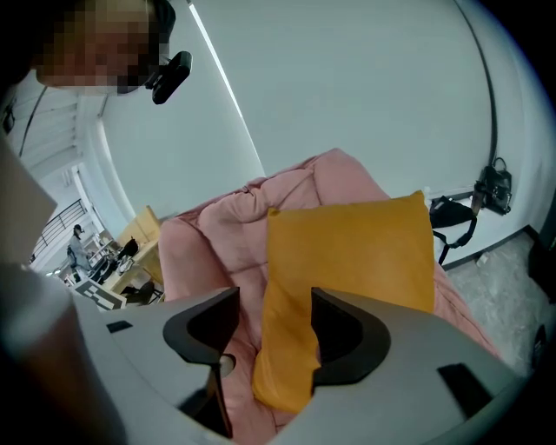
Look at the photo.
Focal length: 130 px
What's the range from the camera to pixel 253,273?
A. 35.3 cm
B. 262.4 cm
C. 134.5 cm
D. 68.9 cm
-> A.
How far off is pixel 359,278 from whoever took this picture?
A. 16.7 cm
B. 5.1 cm
C. 9.2 cm
-> A.
Which one's nearer, pixel 374,156 or pixel 373,202?
A. pixel 374,156
B. pixel 373,202
-> B.
Determine the distance from pixel 253,273 to pixel 251,325.
A. 15.1 cm
B. 7.1 cm
-> A.
As seen in the photo, which lies farther from the camera: pixel 169,206 or pixel 270,220?
A. pixel 270,220
B. pixel 169,206
-> B.
Where along the depth axis is pixel 251,325, counting from the camera?
A. 30.5 cm
B. 15.4 cm
C. 60.5 cm
-> A.
Say how far pixel 374,156 is from pixel 359,278.
A. 27.3 cm
B. 58.4 cm
-> B.
